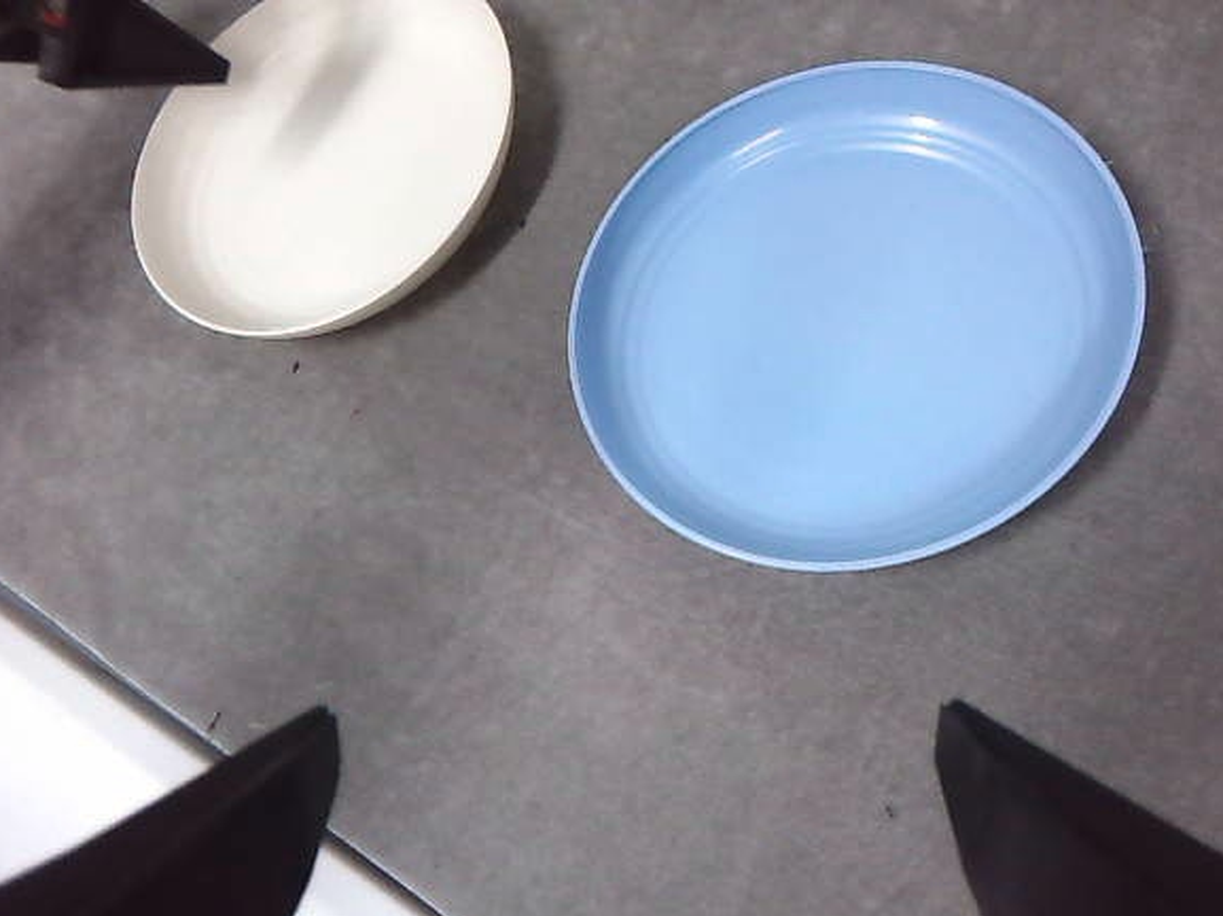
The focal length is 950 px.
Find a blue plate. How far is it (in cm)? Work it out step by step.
Position in the image: (859, 308)
Endpoints: (571, 316), (1143, 316)
Apparent size = 1143 - 571 = 572 px
Actual size ≈ 19.9 cm
Depth = focal length * actual size / apparent size = 950 * 19.9 / 572 = 33.1 cm
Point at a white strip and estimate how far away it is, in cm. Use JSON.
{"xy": [28, 753], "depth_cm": 40.9}
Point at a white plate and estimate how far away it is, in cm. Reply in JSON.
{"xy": [325, 162], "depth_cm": 45.9}
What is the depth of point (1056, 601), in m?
0.312
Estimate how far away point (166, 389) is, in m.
0.454
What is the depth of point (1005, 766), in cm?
10.2
